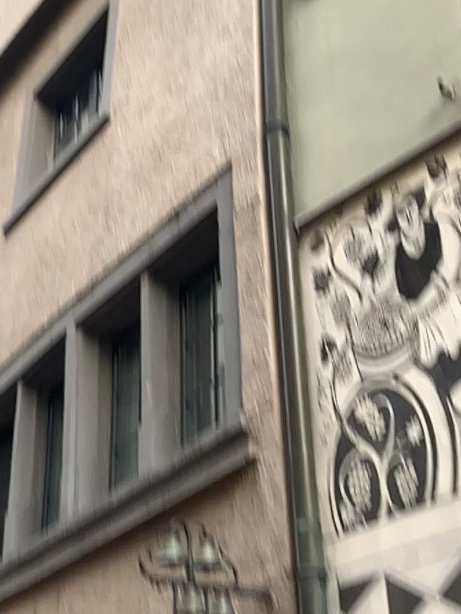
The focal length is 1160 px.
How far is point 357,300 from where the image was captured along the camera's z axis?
463cm

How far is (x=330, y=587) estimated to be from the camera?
4306 mm

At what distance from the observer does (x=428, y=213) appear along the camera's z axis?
14.7 feet

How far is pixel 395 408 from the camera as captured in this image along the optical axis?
432 centimetres

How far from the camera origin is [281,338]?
4.88 metres

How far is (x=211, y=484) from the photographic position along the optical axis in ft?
15.0

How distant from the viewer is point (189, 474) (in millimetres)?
4558
